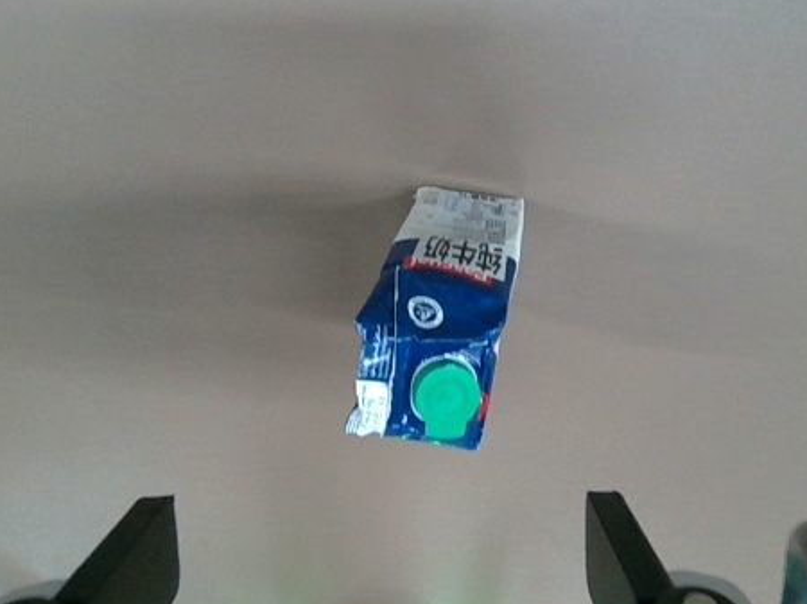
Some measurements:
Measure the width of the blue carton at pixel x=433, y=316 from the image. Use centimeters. 6.4 cm.
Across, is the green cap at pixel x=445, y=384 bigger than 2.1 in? Nope.
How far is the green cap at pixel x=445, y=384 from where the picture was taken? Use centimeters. 31.4 cm.
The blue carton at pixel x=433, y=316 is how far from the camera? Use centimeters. 32.5 cm.
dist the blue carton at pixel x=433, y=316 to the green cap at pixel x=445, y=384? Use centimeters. 3.2 cm.
